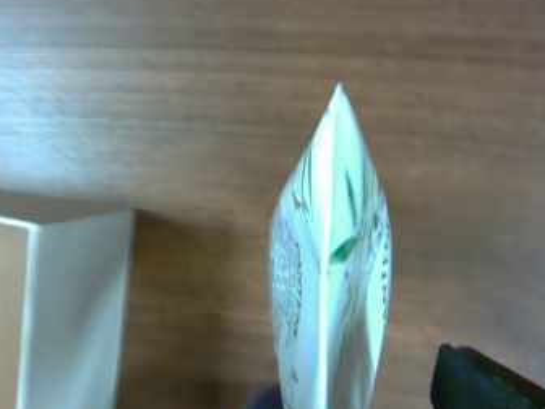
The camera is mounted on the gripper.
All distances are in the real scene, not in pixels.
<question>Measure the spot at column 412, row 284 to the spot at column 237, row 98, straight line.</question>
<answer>That's roughly 136 mm.</answer>
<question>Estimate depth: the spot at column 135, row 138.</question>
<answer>I'd estimate 295 mm.</answer>
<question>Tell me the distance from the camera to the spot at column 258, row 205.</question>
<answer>290 mm or so.</answer>
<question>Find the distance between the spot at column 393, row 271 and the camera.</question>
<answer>The spot at column 393, row 271 sits about 285 mm away.</answer>
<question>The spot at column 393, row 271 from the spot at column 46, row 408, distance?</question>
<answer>That's roughly 180 mm.</answer>
